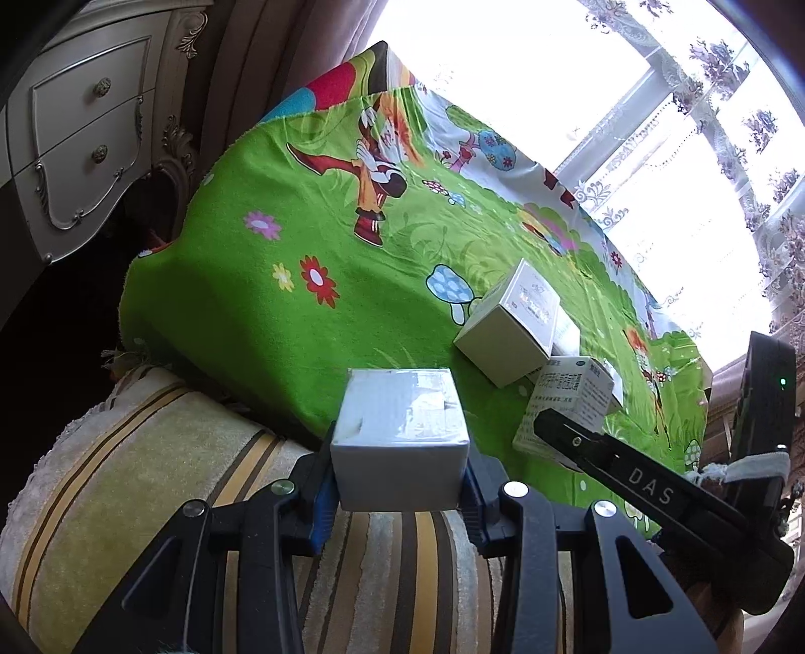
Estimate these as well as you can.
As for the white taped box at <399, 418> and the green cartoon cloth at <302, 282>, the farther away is the green cartoon cloth.
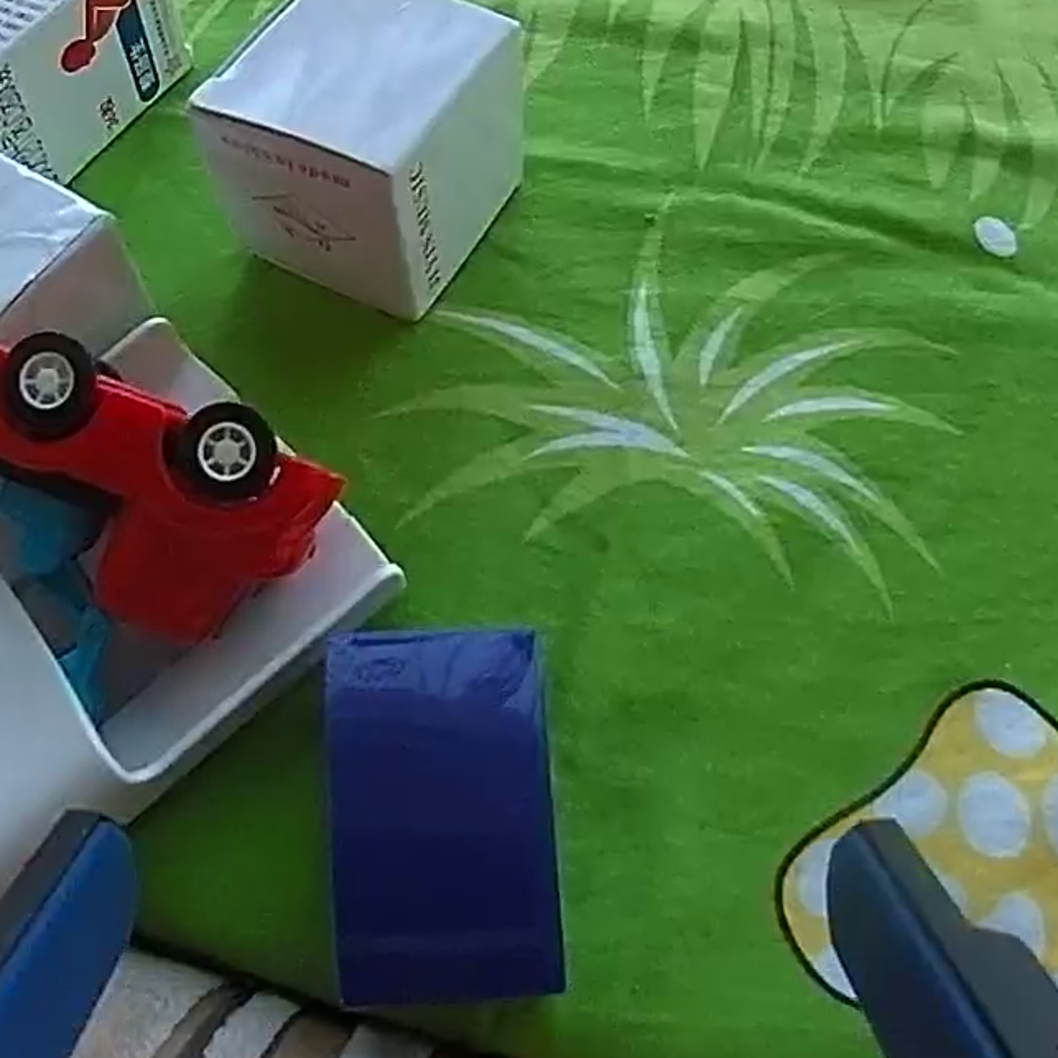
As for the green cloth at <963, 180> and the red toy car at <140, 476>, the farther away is the green cloth.
